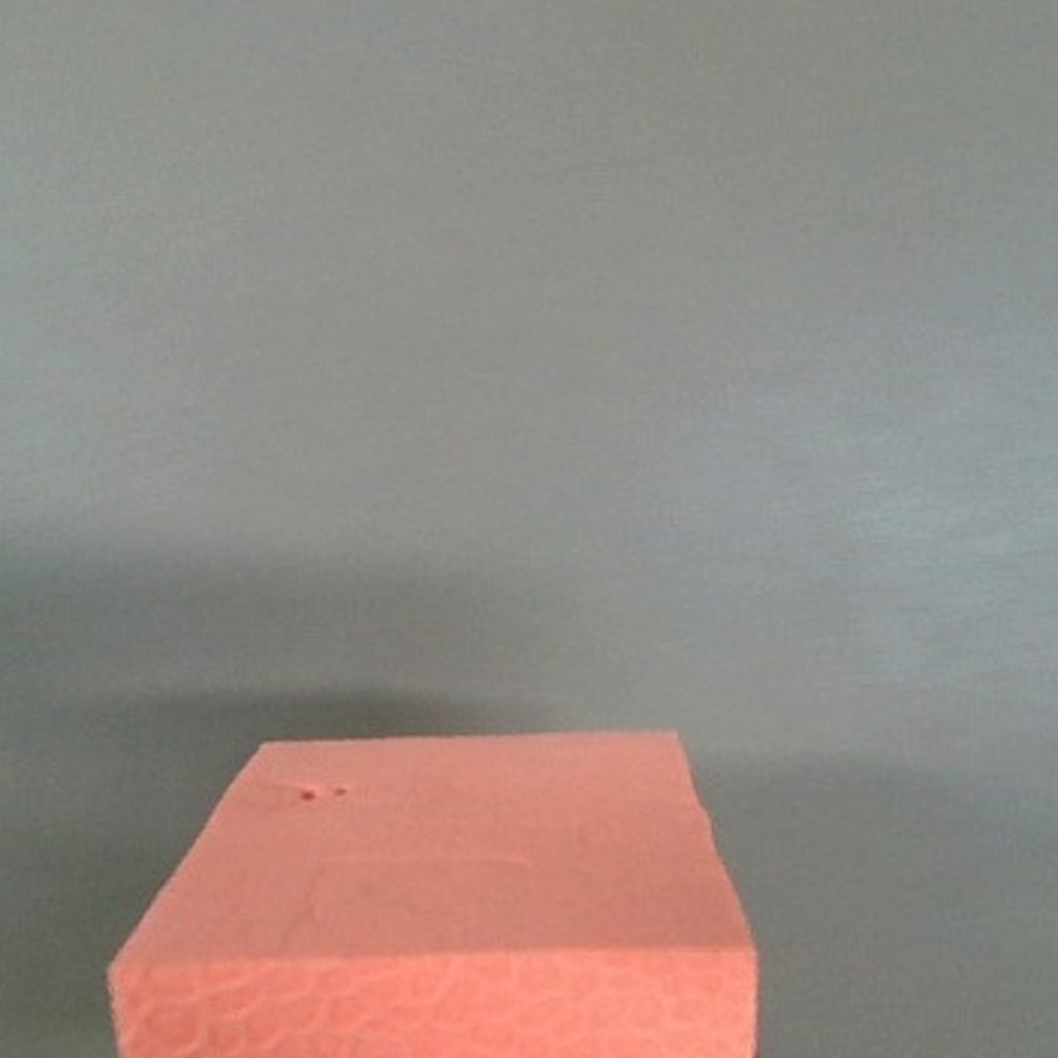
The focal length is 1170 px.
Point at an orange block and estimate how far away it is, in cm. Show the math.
Location: (435, 987)
Endpoints: (116, 1026), (752, 1026)
Span in the image = 752 - 116 = 636 px
Physical span: about 5.8 cm
Depth = focal length * physical span / span in the image = 1170 * 5.8 / 636 = 10.7 cm
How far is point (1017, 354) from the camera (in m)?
0.24
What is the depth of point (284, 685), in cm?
24.0
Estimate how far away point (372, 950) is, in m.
0.10
